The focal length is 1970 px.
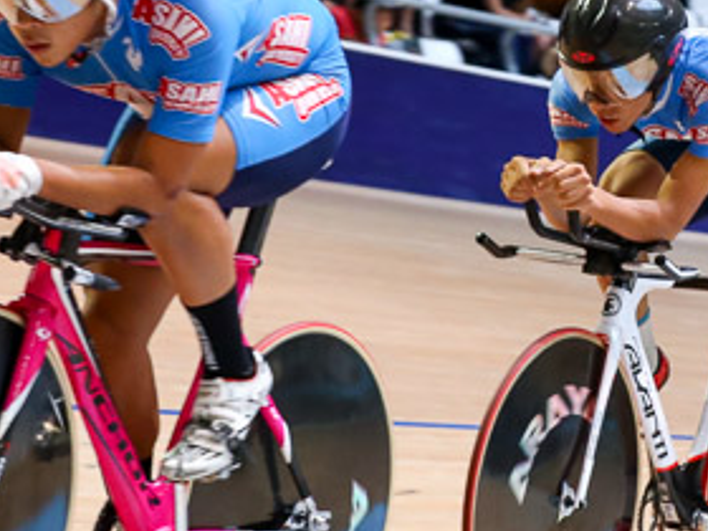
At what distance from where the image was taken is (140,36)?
2701mm

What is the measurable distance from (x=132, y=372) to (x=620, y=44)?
1.01m

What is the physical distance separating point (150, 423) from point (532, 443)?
0.77 m

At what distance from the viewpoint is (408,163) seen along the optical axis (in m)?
9.10

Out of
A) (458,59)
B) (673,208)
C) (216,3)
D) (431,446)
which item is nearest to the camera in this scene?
(216,3)

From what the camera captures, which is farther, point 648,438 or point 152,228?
point 648,438

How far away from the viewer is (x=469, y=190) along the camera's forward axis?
9.30 m

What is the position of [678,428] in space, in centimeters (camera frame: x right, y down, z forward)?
(102, 51, 611)

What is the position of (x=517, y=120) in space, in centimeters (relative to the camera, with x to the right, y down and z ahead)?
(78, -69, 935)

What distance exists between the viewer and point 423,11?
9067 millimetres

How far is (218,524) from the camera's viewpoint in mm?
3055

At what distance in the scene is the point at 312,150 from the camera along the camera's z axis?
3.02 metres

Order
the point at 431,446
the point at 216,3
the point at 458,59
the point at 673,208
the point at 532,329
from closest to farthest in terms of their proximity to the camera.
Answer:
the point at 216,3 → the point at 673,208 → the point at 431,446 → the point at 532,329 → the point at 458,59

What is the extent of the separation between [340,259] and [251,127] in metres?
4.34

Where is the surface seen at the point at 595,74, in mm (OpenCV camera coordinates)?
(421, -333, 3405)

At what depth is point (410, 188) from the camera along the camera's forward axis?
30.0ft

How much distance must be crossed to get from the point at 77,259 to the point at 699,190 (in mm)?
1230

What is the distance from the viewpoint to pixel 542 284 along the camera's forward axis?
7.91 metres

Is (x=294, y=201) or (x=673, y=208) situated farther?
(x=294, y=201)

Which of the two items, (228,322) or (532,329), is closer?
(228,322)

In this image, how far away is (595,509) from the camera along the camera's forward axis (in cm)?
363

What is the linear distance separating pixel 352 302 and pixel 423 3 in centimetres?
259

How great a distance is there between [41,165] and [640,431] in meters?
1.56
